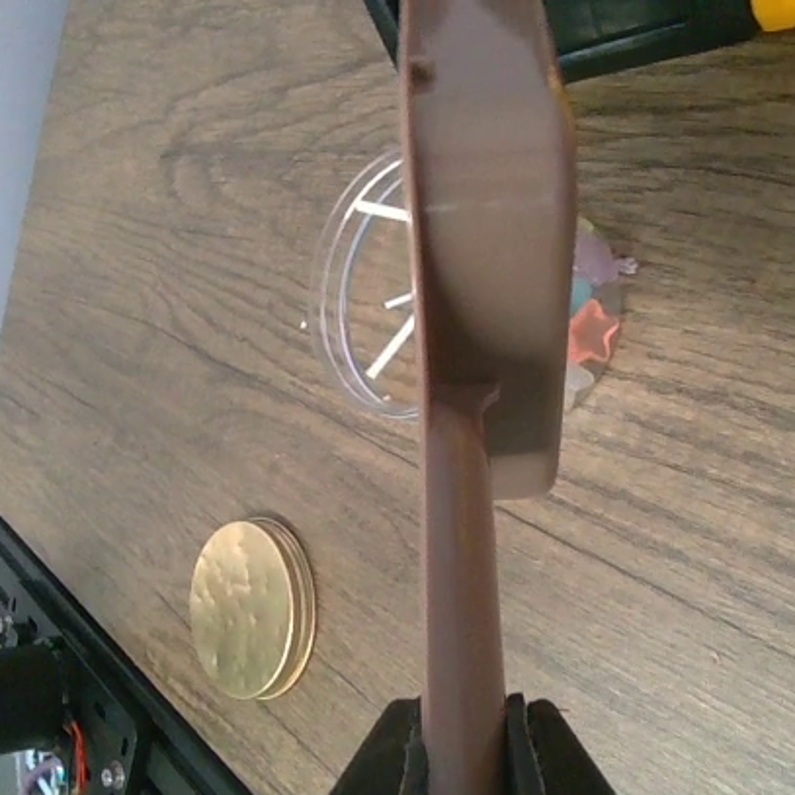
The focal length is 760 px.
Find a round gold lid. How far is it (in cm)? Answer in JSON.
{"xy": [251, 604], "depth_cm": 34.9}
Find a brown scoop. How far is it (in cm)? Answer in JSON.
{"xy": [485, 118], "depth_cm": 10.0}
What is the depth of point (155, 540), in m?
0.431
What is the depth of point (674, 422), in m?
0.234
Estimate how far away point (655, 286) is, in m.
0.241
